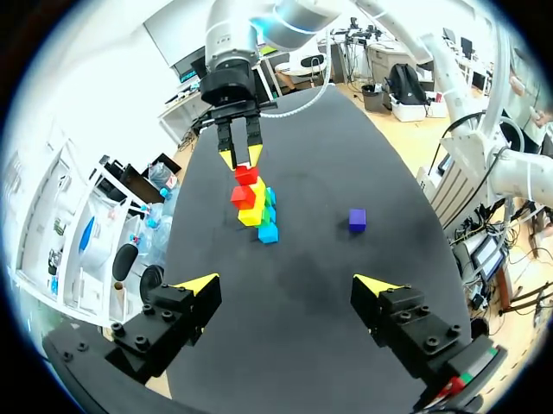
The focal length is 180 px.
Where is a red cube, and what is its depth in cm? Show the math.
Position in the image: (243, 197)
Edges: (231, 197), (255, 197)
Apparent size = 255 − 231 = 24 px
True size ≈ 4.1 cm
Depth = focal length × true size ÷ apparent size = 180 × 4.1 ÷ 24 = 30.7 cm
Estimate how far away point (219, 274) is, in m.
0.364
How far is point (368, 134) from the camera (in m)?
0.445
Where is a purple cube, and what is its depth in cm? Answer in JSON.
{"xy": [358, 216], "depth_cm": 30.8}
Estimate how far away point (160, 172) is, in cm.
172.4
